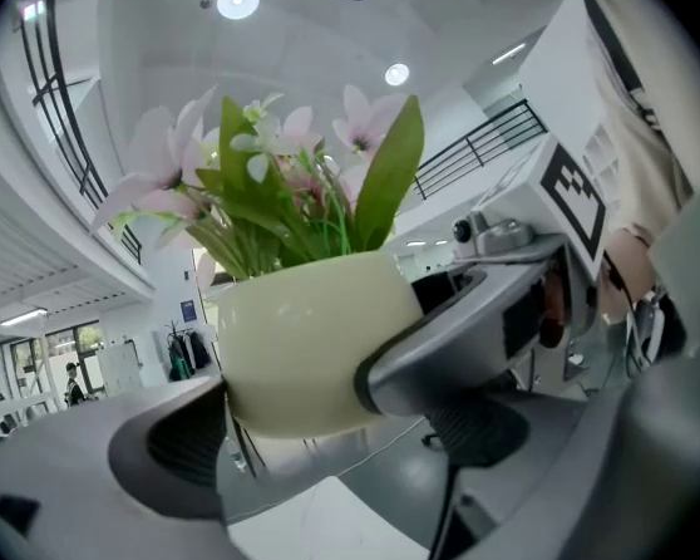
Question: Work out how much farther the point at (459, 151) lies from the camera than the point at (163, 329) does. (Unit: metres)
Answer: The point at (459, 151) is farther by 0.62 m.

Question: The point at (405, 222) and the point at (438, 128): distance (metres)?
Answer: The distance is about 2.55 m.

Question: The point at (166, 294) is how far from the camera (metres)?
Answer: 3.16 m.

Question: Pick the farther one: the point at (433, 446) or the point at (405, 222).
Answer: The point at (405, 222) is deeper.

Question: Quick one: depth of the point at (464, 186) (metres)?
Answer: Approximately 3.60 m.

